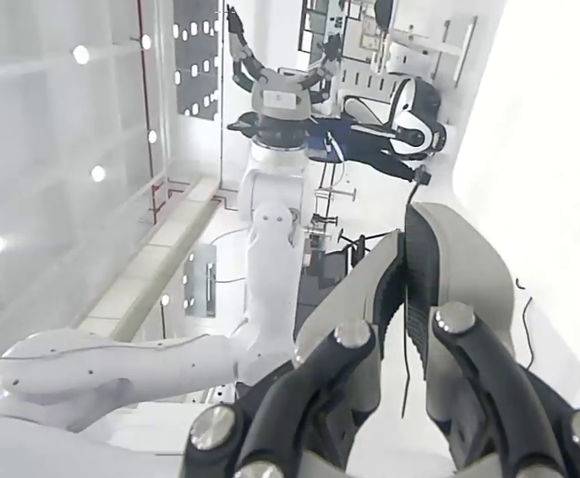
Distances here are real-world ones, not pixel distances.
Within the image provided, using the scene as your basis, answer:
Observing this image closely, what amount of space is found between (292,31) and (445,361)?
25.447 feet

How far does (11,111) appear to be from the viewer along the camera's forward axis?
578.3cm

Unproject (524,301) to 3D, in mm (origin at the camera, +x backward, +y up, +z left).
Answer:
(-1385, -272, -978)

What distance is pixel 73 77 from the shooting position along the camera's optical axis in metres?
6.424

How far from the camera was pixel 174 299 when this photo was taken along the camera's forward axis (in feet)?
23.210

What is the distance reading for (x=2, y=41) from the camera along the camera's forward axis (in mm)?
5530

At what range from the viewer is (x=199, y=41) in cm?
729.7

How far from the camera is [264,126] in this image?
1.638 feet

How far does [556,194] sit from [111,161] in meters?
7.606

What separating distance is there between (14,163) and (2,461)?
20.951 feet

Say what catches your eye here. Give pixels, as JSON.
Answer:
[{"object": "thin black zip tie", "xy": [407, 361]}]

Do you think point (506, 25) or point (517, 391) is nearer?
point (517, 391)

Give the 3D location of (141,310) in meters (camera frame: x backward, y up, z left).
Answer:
(-6.722, -1.079, 2.090)

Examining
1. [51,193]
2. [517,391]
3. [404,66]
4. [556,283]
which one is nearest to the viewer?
[517,391]

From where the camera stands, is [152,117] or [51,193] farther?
[152,117]

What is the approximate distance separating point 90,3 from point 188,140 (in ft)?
7.657

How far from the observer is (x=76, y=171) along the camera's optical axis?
675.7 centimetres

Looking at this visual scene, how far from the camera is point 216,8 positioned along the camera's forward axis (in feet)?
23.062
